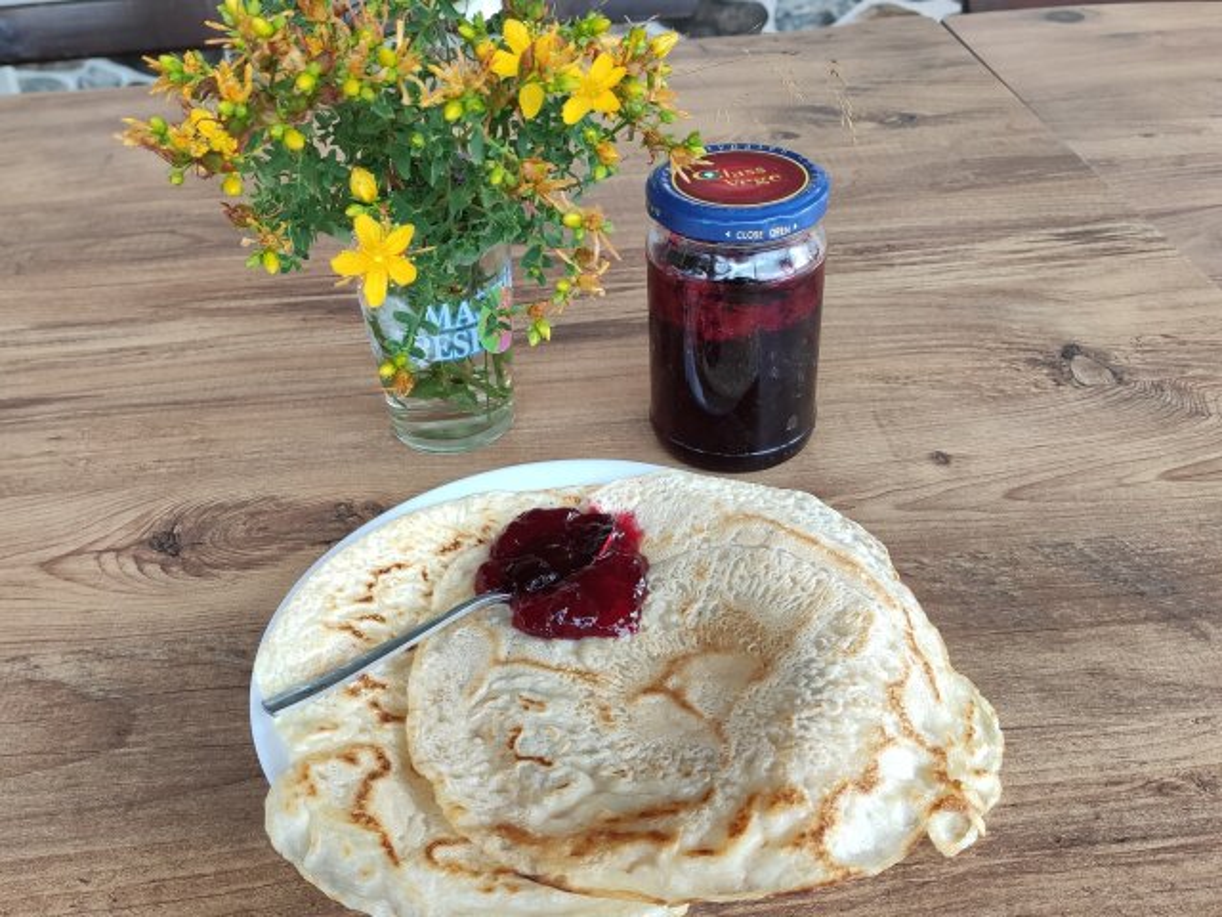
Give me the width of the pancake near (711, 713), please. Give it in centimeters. about 20.3 centimeters
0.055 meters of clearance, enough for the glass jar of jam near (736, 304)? no
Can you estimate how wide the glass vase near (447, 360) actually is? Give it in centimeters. about 6.2 centimeters
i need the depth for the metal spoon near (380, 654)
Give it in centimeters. about 65.3 centimeters
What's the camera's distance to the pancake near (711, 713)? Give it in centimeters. about 63.1 centimeters
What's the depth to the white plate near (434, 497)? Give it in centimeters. about 73.4 centimeters
